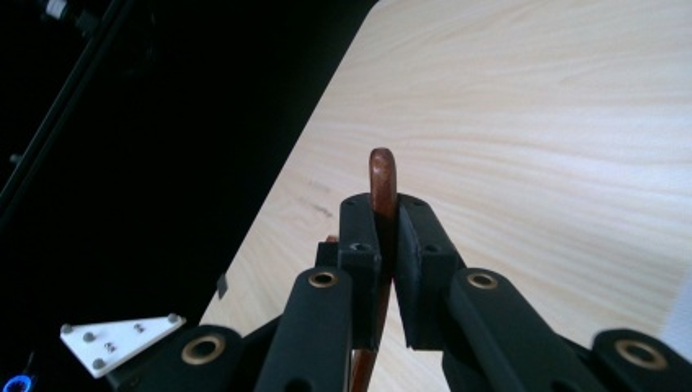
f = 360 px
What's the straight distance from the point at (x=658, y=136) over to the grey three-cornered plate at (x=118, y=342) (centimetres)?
36.6
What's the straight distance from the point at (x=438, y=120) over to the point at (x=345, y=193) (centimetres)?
12.7
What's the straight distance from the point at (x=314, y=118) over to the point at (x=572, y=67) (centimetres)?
38.2
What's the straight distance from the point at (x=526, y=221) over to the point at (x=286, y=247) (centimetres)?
29.5
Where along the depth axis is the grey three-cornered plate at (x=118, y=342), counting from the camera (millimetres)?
261
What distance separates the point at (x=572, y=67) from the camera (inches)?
9.4
